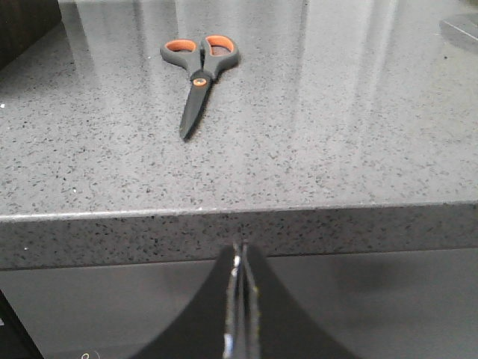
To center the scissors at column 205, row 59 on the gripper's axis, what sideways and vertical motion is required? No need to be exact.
Left 3 cm / up 5 cm.
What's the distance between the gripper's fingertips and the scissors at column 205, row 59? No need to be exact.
~27 cm.
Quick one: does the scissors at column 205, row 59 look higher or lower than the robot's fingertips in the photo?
Higher.
